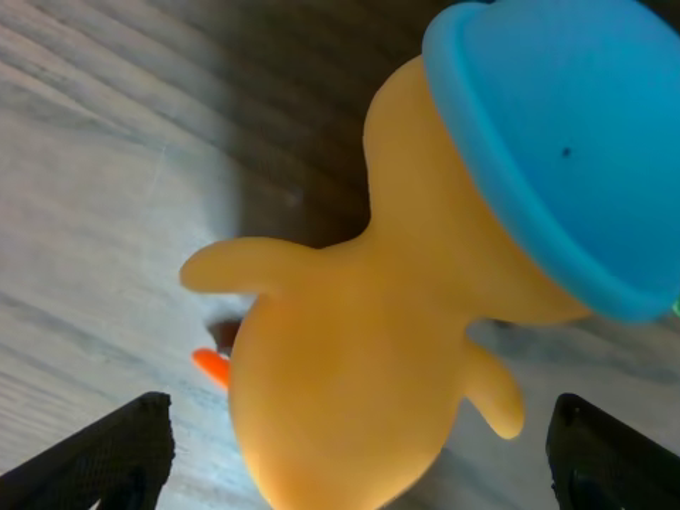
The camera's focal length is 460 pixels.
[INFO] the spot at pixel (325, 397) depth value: 8.0 cm.
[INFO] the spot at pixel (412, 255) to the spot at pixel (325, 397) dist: 2.9 cm.
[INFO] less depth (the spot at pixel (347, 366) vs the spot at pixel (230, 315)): The spot at pixel (347, 366).
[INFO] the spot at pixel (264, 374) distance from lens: 8.4 cm.
